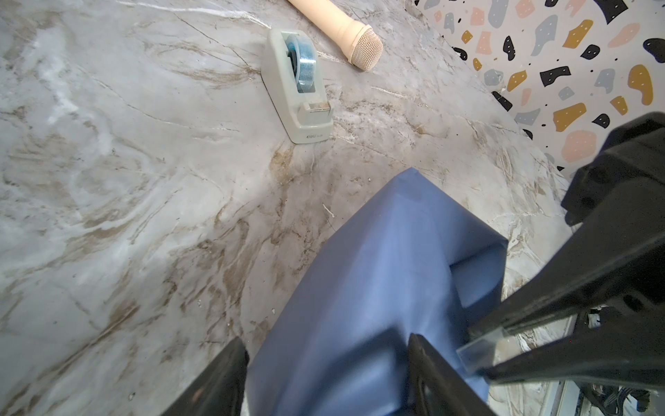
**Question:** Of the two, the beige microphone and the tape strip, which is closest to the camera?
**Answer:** tape strip

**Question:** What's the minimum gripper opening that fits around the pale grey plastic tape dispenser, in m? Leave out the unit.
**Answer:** 0.065

